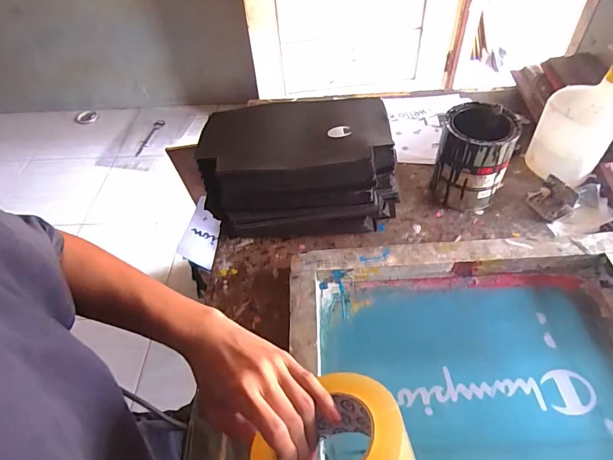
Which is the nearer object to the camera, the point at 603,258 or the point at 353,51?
the point at 603,258

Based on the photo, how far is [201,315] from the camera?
1.345 ft

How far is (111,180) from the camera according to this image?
1708 mm

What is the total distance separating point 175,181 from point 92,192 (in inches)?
14.36

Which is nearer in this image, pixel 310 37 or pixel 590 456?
pixel 590 456

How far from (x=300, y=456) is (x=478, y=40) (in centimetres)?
213.1

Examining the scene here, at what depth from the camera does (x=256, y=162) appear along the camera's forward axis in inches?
22.22

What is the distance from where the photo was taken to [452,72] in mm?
1703

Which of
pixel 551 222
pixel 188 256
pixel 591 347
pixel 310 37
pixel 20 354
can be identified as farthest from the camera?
pixel 310 37

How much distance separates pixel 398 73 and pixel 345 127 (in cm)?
123.8

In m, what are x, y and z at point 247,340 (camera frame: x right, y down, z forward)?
(-0.056, 0.104, 0.393)

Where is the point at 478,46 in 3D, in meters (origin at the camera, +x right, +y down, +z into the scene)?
(0.860, -0.918, 1.963)

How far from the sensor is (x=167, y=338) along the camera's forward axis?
0.409m

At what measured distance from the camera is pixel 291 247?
65.4 cm

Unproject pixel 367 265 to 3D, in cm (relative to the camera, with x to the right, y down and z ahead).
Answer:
(8.5, 4.9, 56.9)

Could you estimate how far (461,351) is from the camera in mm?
525

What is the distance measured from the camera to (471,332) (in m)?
0.537

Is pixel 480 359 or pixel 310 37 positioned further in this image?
pixel 310 37

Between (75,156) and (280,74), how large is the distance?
964 millimetres

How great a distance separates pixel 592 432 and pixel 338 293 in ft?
1.090

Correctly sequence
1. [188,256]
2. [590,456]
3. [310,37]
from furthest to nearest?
[310,37]
[188,256]
[590,456]

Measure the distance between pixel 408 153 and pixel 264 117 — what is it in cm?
30.4

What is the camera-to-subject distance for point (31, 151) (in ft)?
5.877
